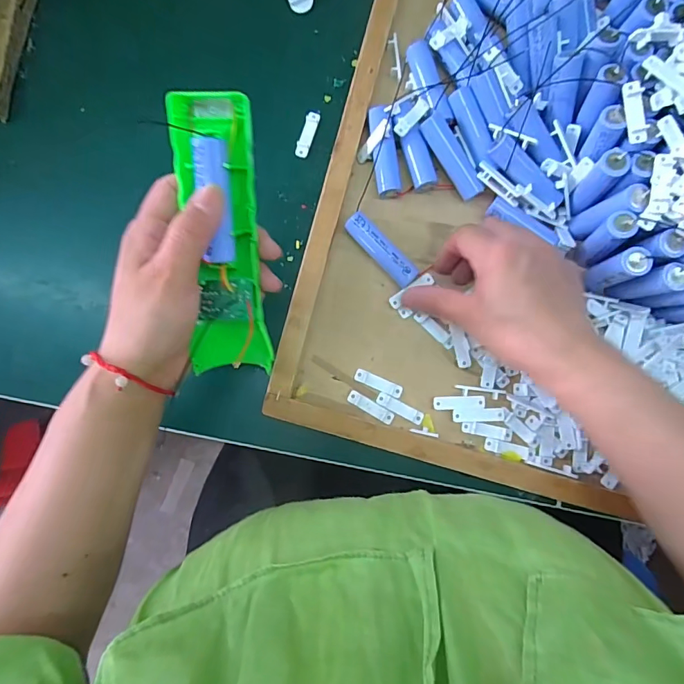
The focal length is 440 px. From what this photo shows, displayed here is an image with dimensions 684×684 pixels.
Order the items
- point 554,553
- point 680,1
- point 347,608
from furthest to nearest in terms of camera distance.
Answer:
point 680,1, point 554,553, point 347,608

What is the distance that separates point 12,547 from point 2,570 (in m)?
0.014

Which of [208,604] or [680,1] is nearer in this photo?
[208,604]

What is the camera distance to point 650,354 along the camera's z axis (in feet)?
1.020

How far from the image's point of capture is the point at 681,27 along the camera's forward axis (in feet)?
0.926

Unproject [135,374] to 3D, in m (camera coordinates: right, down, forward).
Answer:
(-0.113, 0.018, 0.242)

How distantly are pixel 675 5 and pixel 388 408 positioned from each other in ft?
1.092

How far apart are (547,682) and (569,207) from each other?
0.992 ft

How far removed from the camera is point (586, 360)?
254 millimetres

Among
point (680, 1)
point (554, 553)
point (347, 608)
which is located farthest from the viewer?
point (680, 1)

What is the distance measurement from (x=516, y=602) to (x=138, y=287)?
0.790 feet

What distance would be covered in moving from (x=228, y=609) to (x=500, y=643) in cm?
11.8

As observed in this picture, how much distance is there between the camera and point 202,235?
23.7 centimetres

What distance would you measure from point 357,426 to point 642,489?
17.8 centimetres

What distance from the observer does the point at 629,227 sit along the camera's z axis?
0.918 ft

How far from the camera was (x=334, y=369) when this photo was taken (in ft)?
1.114

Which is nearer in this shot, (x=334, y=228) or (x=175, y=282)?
(x=175, y=282)

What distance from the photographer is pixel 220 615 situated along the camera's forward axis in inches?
7.74

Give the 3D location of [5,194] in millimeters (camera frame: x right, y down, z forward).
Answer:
(-282, -124, 371)

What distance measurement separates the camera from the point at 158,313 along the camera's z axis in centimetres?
23.4

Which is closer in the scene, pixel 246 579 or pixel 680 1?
pixel 246 579

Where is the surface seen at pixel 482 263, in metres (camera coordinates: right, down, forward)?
(0.088, -0.049, 0.278)

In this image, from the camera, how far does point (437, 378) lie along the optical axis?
13.22 inches
